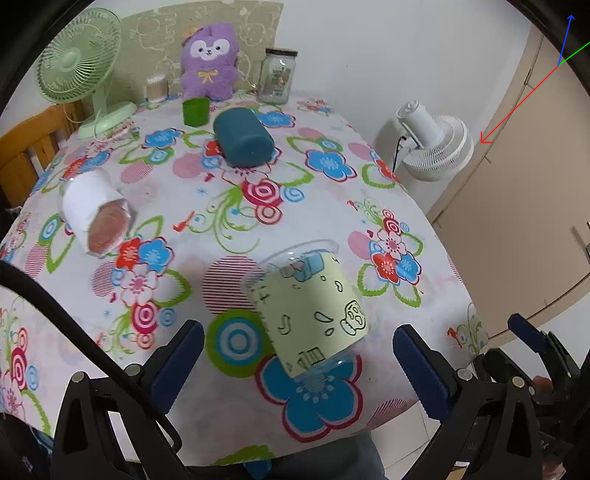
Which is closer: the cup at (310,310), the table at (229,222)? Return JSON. {"estimate": "cup"}
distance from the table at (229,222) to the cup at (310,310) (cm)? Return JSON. {"estimate_cm": 14.3}
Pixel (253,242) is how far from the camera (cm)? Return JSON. {"estimate_cm": 21.6}
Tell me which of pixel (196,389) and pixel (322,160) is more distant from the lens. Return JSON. {"estimate": "pixel (322,160)"}
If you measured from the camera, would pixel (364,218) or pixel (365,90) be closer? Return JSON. {"estimate": "pixel (364,218)"}
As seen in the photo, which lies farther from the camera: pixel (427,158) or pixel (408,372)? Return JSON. {"estimate": "pixel (427,158)"}
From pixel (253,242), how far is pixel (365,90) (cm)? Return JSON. {"estimate_cm": 68.7}
